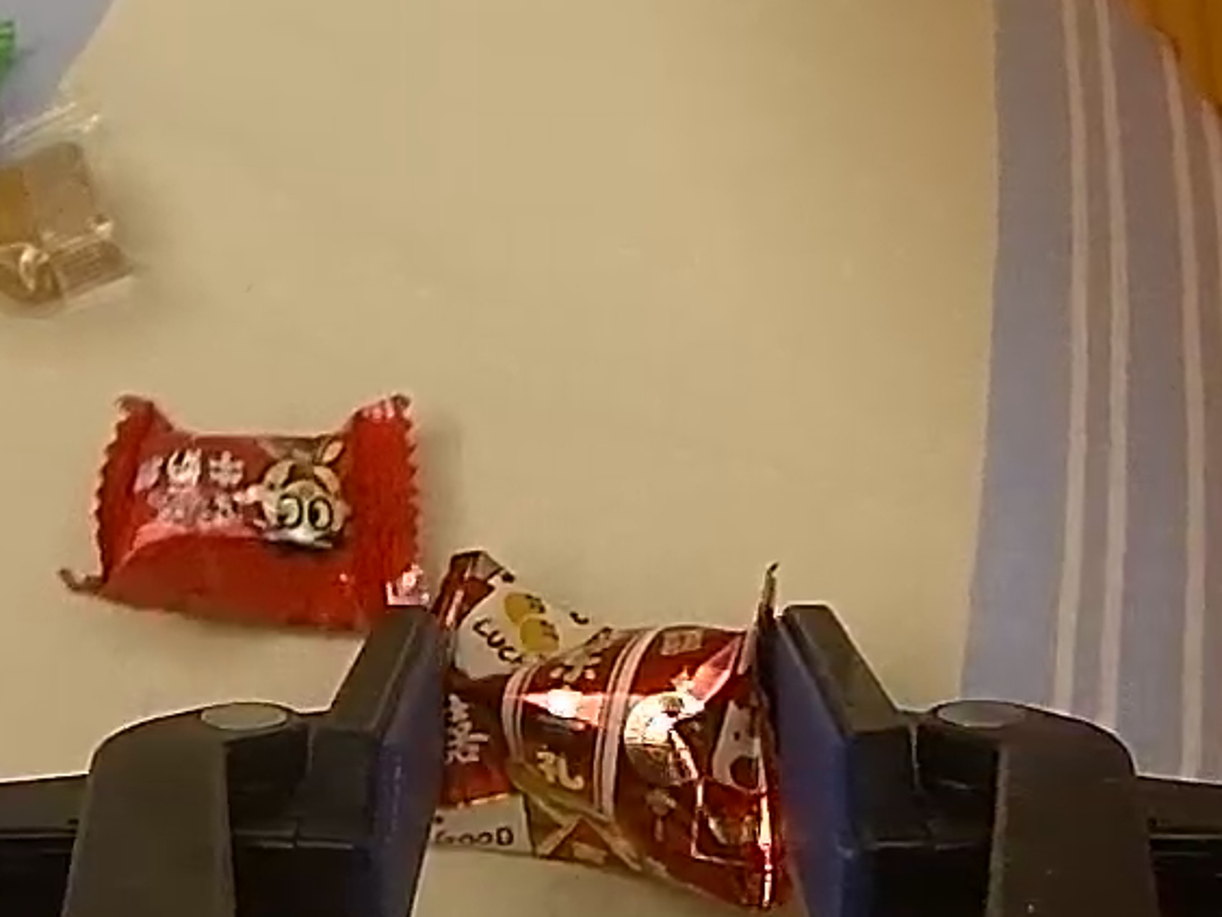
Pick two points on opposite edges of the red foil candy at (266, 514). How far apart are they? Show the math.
Real span ≈ 3.7 cm
Edge pixels: (95, 516), (416, 513)
Span in the image = √((416 − 95)² + (516 − 513)²) = 321 px
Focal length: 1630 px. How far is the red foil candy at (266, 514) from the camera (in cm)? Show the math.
Depth = focal length × real span / span in the image = 1630 × 3.7 / 321 = 18.8 cm
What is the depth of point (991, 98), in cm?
22.8
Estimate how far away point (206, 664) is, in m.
0.183
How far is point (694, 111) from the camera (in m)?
0.234
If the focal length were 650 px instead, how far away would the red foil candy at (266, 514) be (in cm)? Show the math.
Depth = focal length × real span / span in the image = 650 × 3.7 / 321 = 7.5 cm
